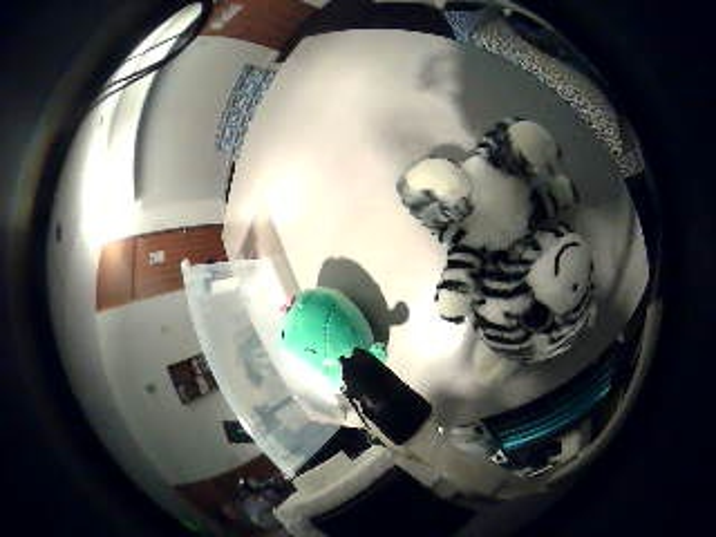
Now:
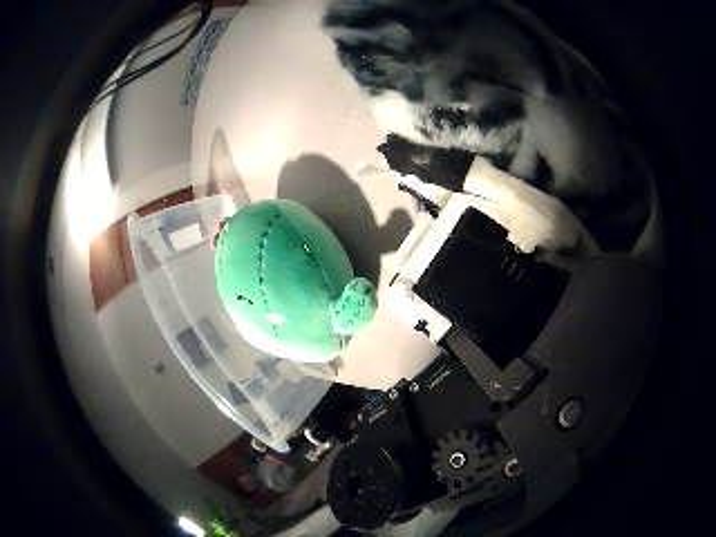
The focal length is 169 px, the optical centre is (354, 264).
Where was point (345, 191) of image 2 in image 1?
[370, 287]
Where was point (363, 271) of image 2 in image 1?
[379, 339]
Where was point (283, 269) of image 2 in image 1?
[338, 335]
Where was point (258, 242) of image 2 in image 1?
[324, 320]
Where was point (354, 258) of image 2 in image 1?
[374, 330]
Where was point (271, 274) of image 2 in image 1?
[332, 337]
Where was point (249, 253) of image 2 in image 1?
[318, 325]
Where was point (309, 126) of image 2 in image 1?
[349, 242]
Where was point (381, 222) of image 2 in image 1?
[390, 308]
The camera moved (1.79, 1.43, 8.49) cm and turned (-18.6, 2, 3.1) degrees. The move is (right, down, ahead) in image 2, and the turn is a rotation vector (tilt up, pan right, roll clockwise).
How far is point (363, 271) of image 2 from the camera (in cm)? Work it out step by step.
Match in image 1: (379, 339)
Lens distortion: small
Corrected for the turn = (379, 339) rotated by (18.6, -2, -3.1) degrees = (373, 278)
Disparity in x = 373 - 363 = 10 px
Pixels from centre = 373 - 354 = 19 px
Depth = (focal length * move right - pixels from centre * move ahead) / disparity = (169 * 1.79 - 19 * 8.49) / 10 = (302.51 - 161.31) / 10 = 141.2 / 10 = 14.1 cm
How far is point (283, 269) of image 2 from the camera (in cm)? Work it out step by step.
Match in image 1: (338, 335)
Lens distortion: small
Corrected for the turn = (338, 335) rotated by (18.6, -2, -3.1) degrees = (336, 277)
Disparity in x = 336 - 283 = 53 px
Pixels from centre = 336 - 354 = -18 px
Depth = (focal length * move right - pixels from centre * move ahead) / disparity = (169 * 1.79 - (-18) * 8.49) / 53 = (302.51 - (-152.82)) / 53 = 455.33 / 53 = 8.6 cm
